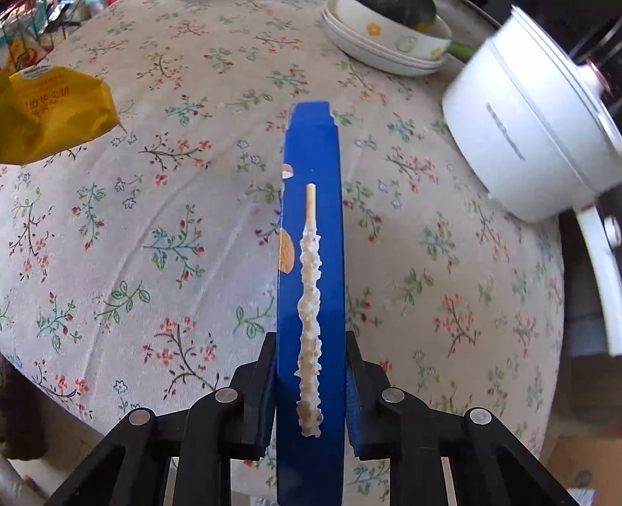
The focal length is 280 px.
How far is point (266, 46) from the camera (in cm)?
23.2
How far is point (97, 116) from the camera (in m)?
0.089
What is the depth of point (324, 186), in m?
0.101
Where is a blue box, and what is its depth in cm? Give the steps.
Pixel: (311, 249)
Endpoints: (277, 303), (344, 304)
Apparent size = √((344 − 277)² + (304 − 303)²) = 67 px
Actual size ≈ 2.3 cm
Distance from the camera = focal length × actual size ÷ apparent size = 280 × 2.3 ÷ 67 = 9.6 cm
